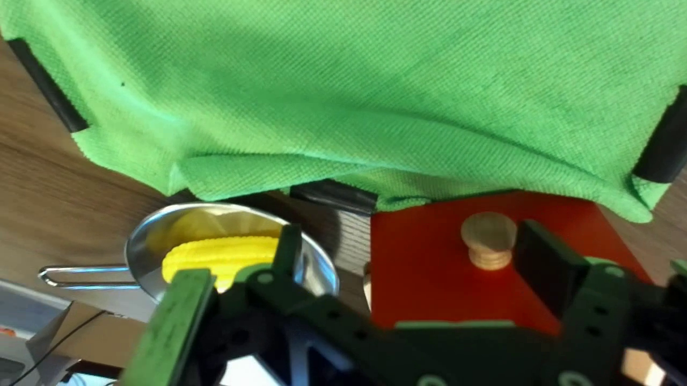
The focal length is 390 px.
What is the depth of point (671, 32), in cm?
16.7
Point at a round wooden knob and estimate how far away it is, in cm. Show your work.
Pixel: (488, 236)
Edges: (488, 212), (488, 271)
Span in the image = 271 - 212 = 59 px
Real span ≈ 2.9 cm
Depth = focal length * real span / span in the image = 390 * 2.9 / 59 = 19.2 cm
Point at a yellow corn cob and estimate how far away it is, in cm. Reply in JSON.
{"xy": [220, 257], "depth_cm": 24.3}
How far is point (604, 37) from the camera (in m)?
0.170
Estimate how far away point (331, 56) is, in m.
0.183
